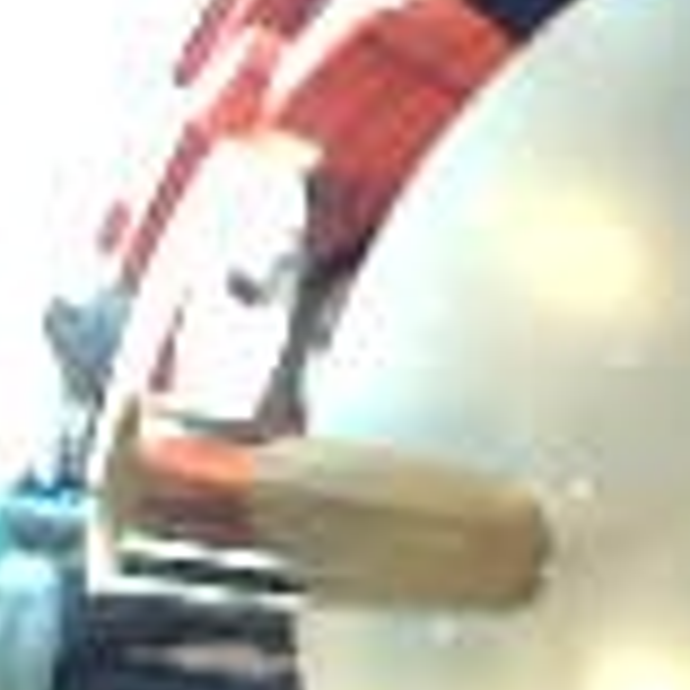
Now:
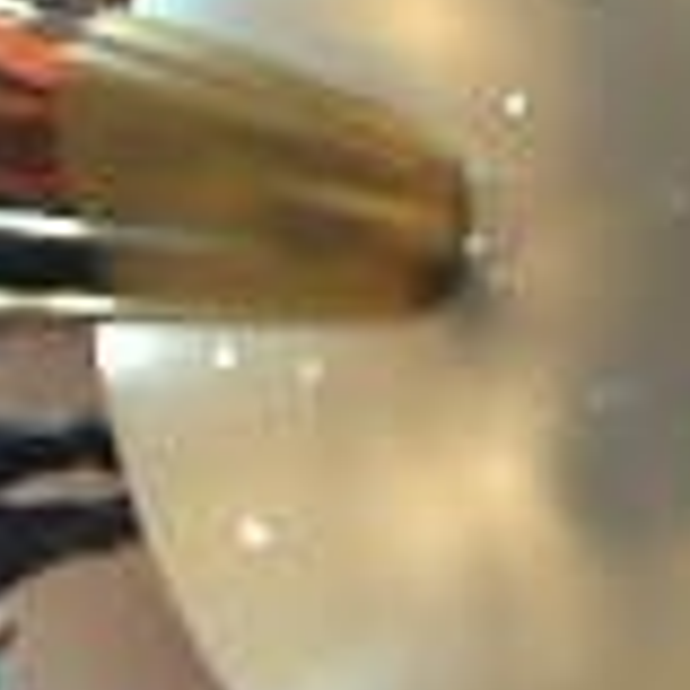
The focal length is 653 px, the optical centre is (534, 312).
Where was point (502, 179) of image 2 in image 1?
[571, 531]
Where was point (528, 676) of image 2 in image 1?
out of view
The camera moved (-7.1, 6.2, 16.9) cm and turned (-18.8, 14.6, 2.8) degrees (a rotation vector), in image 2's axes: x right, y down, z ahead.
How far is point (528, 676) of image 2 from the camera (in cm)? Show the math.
Match in image 1: out of view, so can't triangulate
Depth by eye ≈ 26.9 cm
